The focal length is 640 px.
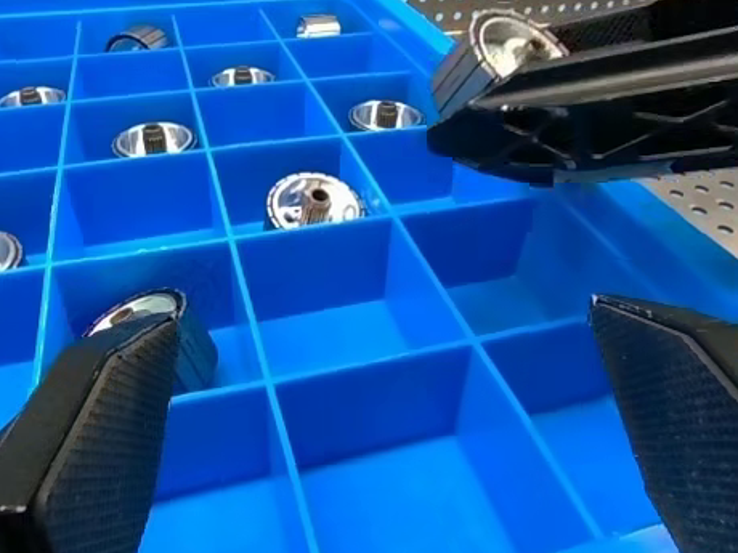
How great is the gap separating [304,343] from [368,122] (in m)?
0.112

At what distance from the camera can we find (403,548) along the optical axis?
0.518ft

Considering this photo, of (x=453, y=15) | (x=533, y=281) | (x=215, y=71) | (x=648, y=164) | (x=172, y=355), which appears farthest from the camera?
(x=453, y=15)

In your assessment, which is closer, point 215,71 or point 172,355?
point 172,355

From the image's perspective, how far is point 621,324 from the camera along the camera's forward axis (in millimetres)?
98

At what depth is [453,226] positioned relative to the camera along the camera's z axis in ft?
0.684

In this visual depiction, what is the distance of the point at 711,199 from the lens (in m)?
0.323

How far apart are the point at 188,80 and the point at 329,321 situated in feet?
0.446

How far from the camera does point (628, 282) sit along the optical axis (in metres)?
0.178

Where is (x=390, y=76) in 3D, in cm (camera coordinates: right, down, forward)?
(1.0, -9.2, 28.6)

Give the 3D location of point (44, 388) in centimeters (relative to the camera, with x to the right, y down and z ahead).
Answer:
(-3.9, 1.3, 7.3)

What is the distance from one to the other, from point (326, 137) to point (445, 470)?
0.127 meters

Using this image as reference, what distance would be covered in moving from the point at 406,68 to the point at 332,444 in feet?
0.616

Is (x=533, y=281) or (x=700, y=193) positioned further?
(x=700, y=193)

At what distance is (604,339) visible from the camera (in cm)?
10.5

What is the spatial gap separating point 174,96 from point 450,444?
17.5cm

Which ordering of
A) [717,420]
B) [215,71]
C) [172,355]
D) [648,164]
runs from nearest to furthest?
[717,420], [172,355], [648,164], [215,71]

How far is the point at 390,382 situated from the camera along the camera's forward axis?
0.526 feet

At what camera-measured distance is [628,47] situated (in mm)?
130

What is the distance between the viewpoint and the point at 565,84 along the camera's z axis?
0.136 m

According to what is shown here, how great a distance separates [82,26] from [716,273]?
30.2 centimetres

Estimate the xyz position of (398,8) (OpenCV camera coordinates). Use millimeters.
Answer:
(15, -132, 305)

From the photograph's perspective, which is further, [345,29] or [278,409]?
[345,29]
